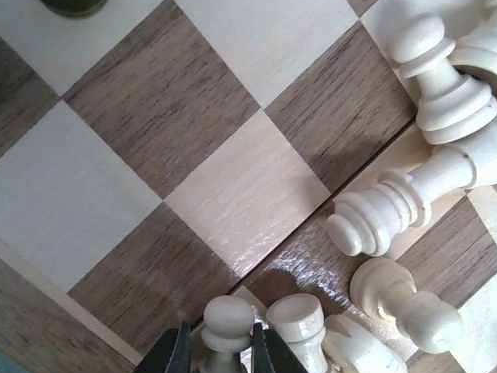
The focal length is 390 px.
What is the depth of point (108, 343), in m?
0.094
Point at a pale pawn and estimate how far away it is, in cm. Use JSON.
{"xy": [456, 105], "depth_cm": 8.5}
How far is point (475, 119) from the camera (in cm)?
8.5
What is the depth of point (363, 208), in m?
0.083
